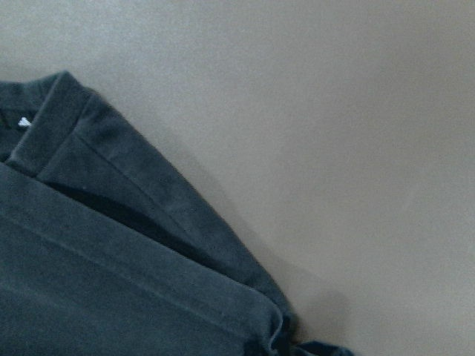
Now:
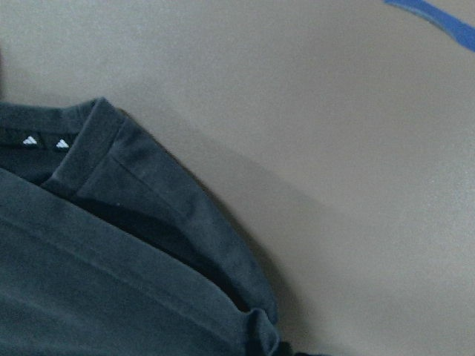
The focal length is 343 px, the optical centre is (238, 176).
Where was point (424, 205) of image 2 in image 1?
[432, 196]
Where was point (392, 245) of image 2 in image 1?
[395, 241]
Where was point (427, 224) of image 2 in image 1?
[435, 218]
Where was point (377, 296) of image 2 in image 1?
[378, 302]
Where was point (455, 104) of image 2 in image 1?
[465, 80]
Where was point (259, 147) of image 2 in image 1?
[243, 126]
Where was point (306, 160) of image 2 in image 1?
[296, 142]
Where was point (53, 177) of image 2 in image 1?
[12, 157]
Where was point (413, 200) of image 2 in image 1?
[418, 190]
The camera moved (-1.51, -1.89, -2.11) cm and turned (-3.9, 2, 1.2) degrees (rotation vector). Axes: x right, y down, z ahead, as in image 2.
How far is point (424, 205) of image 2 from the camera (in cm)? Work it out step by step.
Same point in image 1: (432, 196)
Lens distortion: small
With the camera's turn undone = (432, 196) rotated by (3.9, -2, -1.2) degrees = (416, 169)
Shift in y = 169 - 205 = -36 px
Pixels from centre = 169 - 176 = -7 px
Depth = (focal length * move down - pixels from centre * move ahead) / shift = (343 * (-1.89) - (-7) * (-2.11)) / (-36) = (-648.27 - 14.77) / (-36) = -663.04 / (-36) = 18.4 cm
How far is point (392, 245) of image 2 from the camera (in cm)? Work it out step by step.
Same point in image 1: (395, 241)
Lens distortion: small
With the camera's turn undone = (395, 241) rotated by (3.9, -2, -1.2) degrees = (380, 213)
Shift in y = 213 - 245 = -32 px
Pixels from centre = 213 - 176 = 37 px
Depth = (focal length * move down - pixels from centre * move ahead) / shift = (343 * (-1.89) - 37 * (-2.11)) / (-32) = (-648.27 - (-78.07)) / (-32) = -570.2 / (-32) = 17.8 cm
